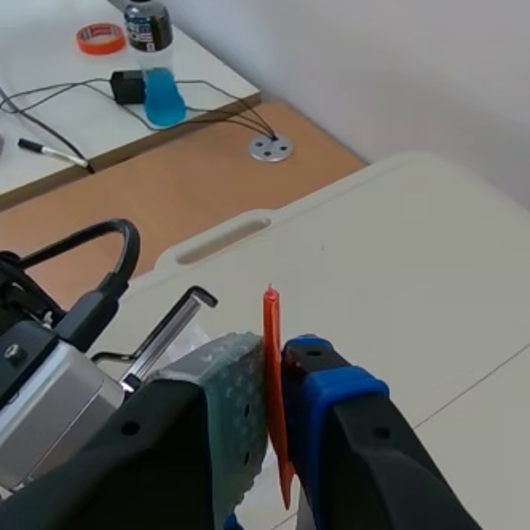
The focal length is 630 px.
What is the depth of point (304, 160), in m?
1.06
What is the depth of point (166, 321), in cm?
27.4
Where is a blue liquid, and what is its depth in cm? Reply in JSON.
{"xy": [163, 102], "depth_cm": 107.6}
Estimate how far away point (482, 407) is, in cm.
50.0
